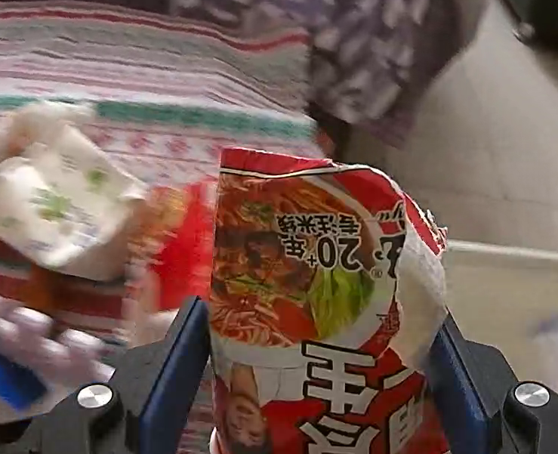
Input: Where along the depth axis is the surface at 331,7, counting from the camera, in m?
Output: 0.426 m.
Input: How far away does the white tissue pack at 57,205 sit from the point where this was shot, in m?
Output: 0.236 m.
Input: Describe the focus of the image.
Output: Package fairly sharp, background blurry
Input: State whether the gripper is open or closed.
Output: The gripper is closed around a red food package.
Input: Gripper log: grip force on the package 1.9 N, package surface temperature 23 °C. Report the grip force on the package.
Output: 1.9 N
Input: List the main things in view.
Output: Red food package, gripper fingers, striped cloth, crumpled white packet, patterned purple-grey fabric, pale floor
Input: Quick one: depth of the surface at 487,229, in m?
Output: The camera is 0.653 m from the surface at 487,229.
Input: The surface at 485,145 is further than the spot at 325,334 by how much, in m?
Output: My estimate is 0.676 m.
